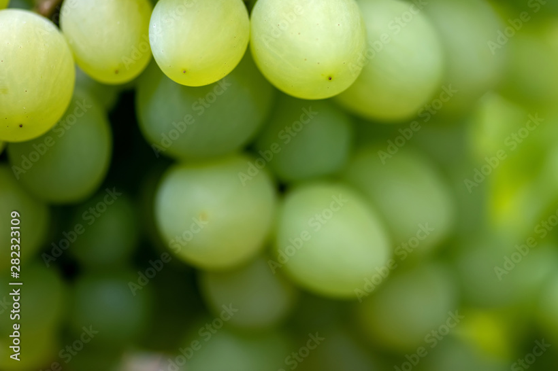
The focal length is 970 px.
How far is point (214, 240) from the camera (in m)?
0.127
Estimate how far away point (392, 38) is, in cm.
12.8
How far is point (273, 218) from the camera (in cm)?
13.4
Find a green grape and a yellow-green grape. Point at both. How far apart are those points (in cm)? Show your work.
Green grape: pixel (202, 111), depth ≈ 12.5 cm
Yellow-green grape: pixel (463, 41), depth ≈ 14.0 cm
Difference in the image plane ≈ 3.7 cm
Depth difference = 14.0 - 12.5 = 1.5 cm
Distance = sqrt(difference in the image plane^2 + depth difference^2) = sqrt(3.7^2 + 1.5^2) = 4.0 cm
